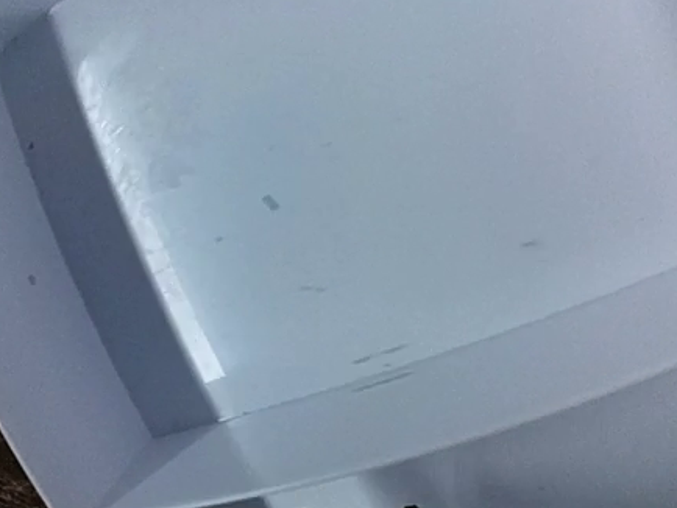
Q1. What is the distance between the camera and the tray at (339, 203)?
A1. Around 98 mm

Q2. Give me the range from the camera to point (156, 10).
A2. Around 94 mm

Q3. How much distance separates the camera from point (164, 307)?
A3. Around 108 mm

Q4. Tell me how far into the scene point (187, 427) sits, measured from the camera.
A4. Around 113 mm

